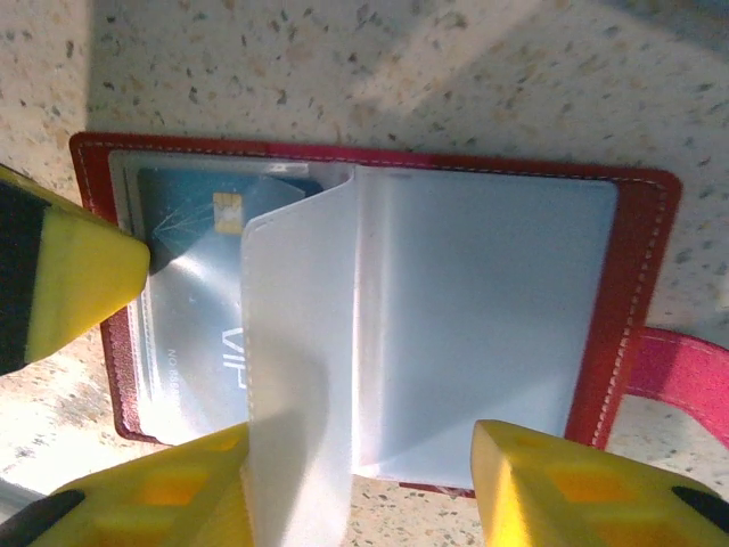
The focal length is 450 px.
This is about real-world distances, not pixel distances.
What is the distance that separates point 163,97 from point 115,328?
0.242 ft

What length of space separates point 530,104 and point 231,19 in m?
0.074

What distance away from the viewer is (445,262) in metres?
0.113

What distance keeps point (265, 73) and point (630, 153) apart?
90 mm

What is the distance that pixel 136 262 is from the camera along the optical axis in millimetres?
120

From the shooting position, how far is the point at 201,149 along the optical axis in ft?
0.386

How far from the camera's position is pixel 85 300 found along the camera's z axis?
103mm

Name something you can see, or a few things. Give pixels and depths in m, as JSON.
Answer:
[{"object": "sleeve", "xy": [303, 342], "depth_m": 0.091}, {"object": "blue credit card", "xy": [189, 245], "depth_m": 0.124}]

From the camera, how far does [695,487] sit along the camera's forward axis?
63 millimetres

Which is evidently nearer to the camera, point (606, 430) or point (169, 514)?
point (169, 514)

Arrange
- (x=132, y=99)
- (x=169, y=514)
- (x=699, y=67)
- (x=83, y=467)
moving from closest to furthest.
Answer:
(x=169, y=514)
(x=699, y=67)
(x=132, y=99)
(x=83, y=467)

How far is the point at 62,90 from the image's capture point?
121 millimetres

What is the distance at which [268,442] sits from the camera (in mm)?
81

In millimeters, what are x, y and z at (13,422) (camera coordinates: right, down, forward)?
(-144, 59, 180)

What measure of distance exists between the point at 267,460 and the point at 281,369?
0.017 meters

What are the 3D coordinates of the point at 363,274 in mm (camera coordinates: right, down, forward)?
(-1, -1, 119)

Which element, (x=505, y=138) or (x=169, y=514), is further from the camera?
(x=505, y=138)

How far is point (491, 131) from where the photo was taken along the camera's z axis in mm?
107
